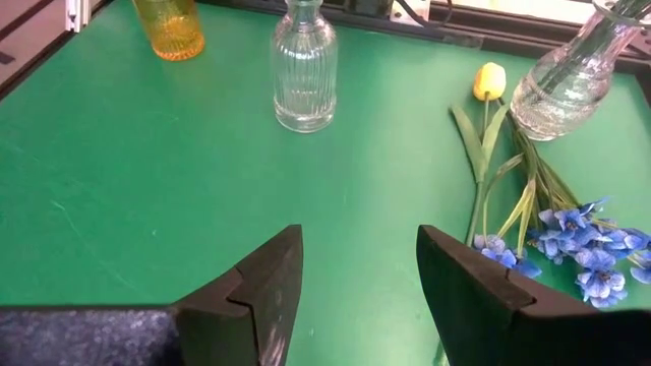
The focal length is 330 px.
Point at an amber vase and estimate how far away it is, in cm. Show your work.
Position in the image: (174, 24)
Endpoints: (147, 33), (198, 20)
Span in the image = sqrt((198 - 147)^2 + (33 - 20)^2) = 53 px
Actual span ≈ 6.0 cm
Distance from the camera = focal length * actual span / span in the image = 330 * 6.0 / 53 = 37.4 cm
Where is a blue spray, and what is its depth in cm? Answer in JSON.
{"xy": [580, 249], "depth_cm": 25.3}
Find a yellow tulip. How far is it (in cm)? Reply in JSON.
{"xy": [489, 78], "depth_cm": 36.7}
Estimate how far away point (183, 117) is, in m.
0.354
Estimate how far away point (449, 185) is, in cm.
32.1
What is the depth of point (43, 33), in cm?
42.3
